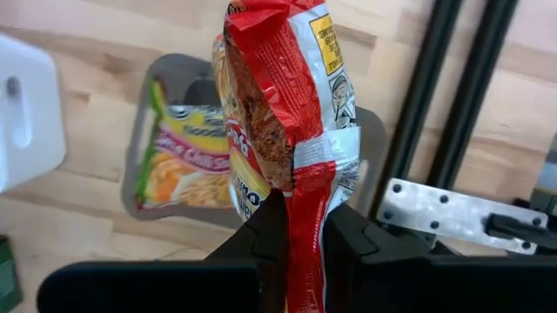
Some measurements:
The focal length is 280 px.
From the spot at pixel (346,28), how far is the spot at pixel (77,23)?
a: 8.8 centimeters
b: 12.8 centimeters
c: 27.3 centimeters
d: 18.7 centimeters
c: 27.3 centimeters
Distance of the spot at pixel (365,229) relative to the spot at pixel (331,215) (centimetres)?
1.2 centimeters
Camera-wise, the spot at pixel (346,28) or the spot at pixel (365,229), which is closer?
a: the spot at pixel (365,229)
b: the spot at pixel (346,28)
a: the spot at pixel (365,229)
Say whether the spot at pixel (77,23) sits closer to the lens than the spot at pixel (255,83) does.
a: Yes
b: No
b: No
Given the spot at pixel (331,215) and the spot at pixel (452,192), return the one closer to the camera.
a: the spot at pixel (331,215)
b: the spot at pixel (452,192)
a: the spot at pixel (331,215)
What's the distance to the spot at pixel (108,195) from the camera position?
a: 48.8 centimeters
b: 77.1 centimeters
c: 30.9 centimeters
c: 30.9 centimeters
